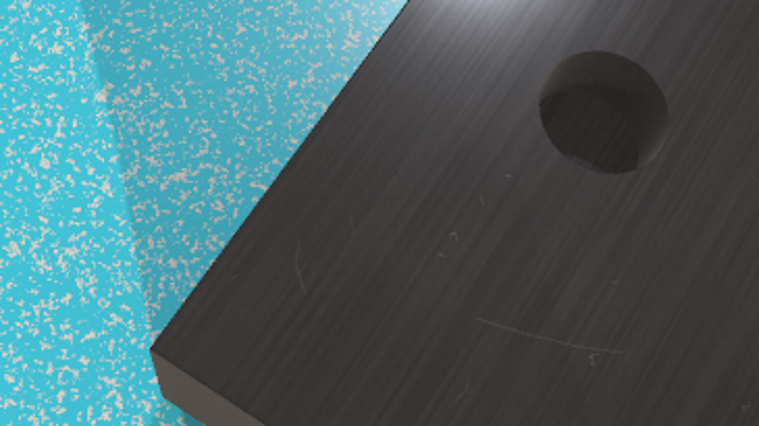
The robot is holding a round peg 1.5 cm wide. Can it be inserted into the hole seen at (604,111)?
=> yes
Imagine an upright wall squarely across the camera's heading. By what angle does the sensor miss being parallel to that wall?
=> about 69°
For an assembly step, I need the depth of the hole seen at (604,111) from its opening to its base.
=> about 1.6 cm
